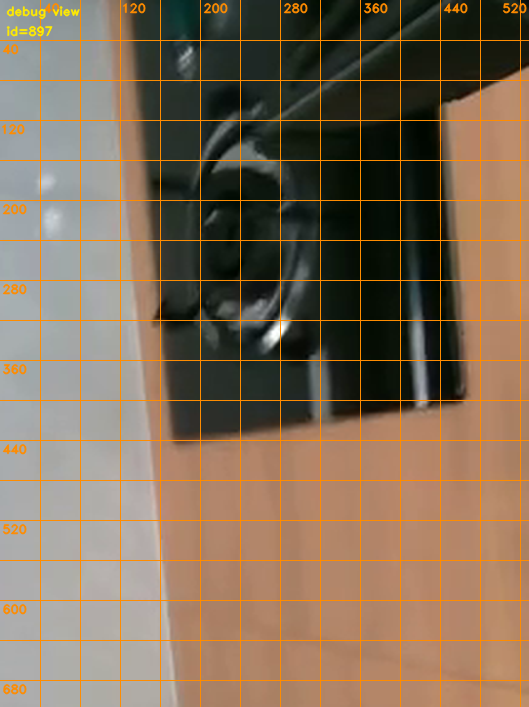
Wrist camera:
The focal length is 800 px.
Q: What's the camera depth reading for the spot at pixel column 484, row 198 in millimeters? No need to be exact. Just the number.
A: 496
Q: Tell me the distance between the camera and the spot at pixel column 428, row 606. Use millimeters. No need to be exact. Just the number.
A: 515
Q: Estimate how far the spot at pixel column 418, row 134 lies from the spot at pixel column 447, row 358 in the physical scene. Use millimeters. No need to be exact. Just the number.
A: 142
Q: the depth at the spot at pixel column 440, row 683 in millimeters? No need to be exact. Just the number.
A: 504
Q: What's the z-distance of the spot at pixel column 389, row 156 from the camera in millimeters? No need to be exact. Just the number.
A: 553
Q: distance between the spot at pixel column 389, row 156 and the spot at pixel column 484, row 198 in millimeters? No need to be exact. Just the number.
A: 83
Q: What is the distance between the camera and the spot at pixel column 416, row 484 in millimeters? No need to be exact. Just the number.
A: 529
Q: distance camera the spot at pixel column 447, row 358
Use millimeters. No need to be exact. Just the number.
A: 511
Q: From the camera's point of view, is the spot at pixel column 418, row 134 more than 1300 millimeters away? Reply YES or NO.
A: NO
